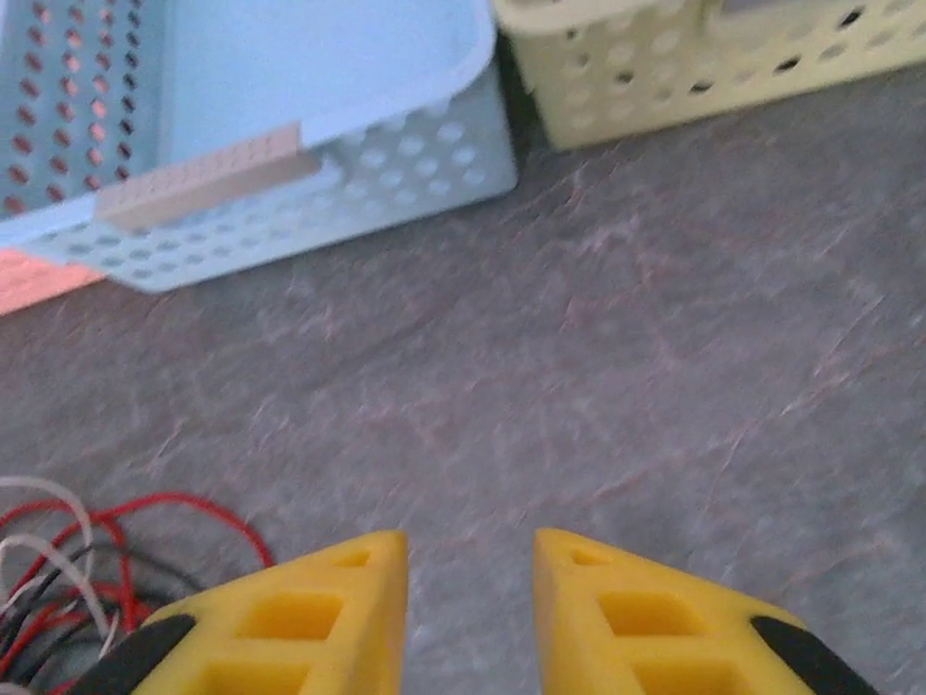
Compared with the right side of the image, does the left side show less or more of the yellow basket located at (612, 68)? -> Less
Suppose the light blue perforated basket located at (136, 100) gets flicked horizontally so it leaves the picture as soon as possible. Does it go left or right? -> Left
